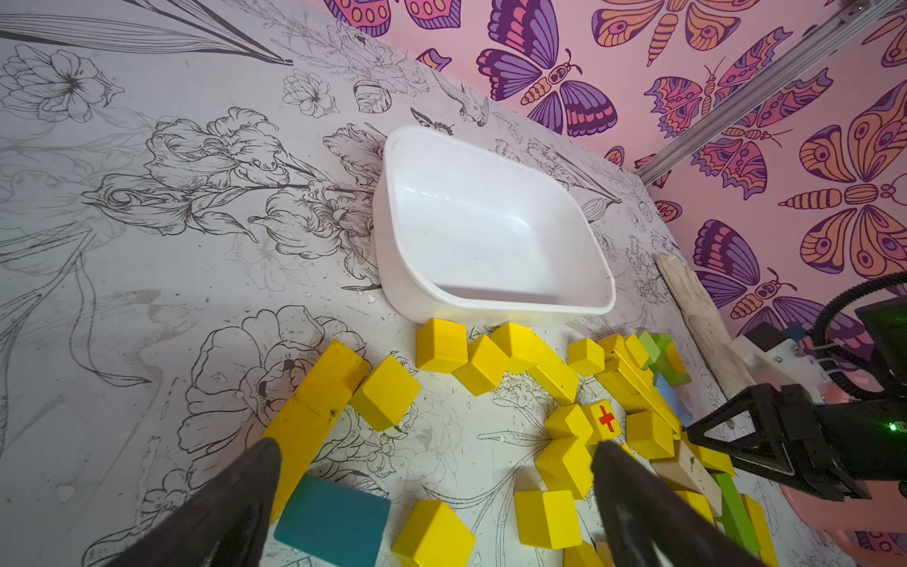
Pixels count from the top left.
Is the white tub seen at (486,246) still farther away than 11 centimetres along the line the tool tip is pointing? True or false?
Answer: true
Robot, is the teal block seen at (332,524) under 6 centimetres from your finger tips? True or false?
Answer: false
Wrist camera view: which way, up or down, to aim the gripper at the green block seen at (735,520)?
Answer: down
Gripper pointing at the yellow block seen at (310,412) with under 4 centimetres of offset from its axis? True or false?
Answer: false
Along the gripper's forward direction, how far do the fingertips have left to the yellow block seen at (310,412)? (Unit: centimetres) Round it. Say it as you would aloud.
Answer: seven centimetres
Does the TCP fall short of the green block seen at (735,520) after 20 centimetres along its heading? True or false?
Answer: false
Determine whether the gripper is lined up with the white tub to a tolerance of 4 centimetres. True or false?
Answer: false
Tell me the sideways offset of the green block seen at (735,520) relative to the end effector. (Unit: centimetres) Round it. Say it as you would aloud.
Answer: right by twenty-nine centimetres
